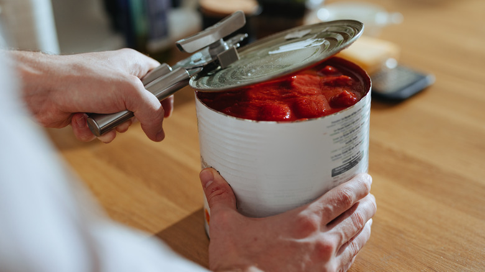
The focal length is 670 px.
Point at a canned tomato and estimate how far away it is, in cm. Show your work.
Location: (286, 131)
Endpoints: (204, 207), (370, 81)
Apparent size = √((370 - 204)² + (207 - 81)²) = 208 px
Real size ≈ 17.4 cm
Depth = focal length × real size / apparent size = 670 × 17.4 / 208 = 56.0 cm
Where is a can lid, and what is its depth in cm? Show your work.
Location: (281, 54)
Endpoints: (193, 87), (363, 25)
Apparent size = √((363 - 193)² + (87 - 25)²) = 181 px
Real size ≈ 15.9 cm
Depth = focal length × real size / apparent size = 670 × 15.9 / 181 = 58.9 cm
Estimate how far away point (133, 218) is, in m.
0.677
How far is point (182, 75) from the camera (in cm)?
60.2
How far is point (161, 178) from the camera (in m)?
0.737
